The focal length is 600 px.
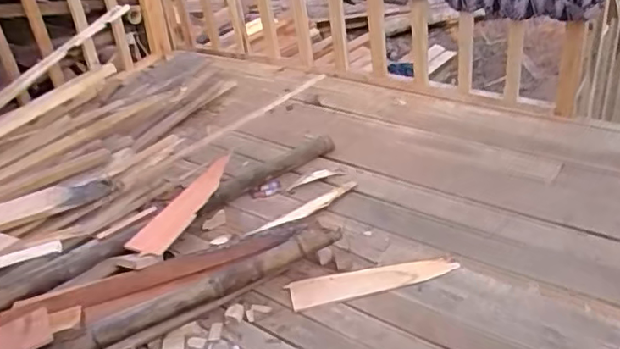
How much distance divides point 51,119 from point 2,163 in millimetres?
353

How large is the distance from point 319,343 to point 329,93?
135.5 cm

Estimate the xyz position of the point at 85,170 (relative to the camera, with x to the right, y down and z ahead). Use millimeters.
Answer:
(-859, -15, 2316)

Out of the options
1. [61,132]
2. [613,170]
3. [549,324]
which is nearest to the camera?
[549,324]

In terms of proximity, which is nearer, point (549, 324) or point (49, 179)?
point (549, 324)

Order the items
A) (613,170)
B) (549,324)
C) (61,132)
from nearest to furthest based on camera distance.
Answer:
(549,324)
(613,170)
(61,132)

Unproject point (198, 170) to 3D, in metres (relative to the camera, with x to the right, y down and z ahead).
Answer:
(-0.431, -0.015, 2.335)

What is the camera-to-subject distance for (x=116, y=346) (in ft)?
5.35

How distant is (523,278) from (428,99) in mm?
1001

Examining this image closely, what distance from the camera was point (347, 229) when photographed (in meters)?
1.95

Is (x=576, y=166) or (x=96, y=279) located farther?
(x=576, y=166)

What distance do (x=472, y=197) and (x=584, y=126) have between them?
0.58 m

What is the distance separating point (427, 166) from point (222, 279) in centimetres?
87.5

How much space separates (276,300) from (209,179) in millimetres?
672

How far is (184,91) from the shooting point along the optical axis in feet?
9.29

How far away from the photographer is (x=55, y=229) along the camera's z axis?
2.04m

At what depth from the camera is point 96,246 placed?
6.537 feet

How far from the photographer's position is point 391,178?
85.71 inches

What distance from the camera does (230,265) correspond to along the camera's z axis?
1.79m

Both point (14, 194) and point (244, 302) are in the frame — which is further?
point (14, 194)

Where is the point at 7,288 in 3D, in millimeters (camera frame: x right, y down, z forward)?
(-936, 352, 1867)

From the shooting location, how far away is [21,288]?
1.89 metres

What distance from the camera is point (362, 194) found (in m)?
2.11
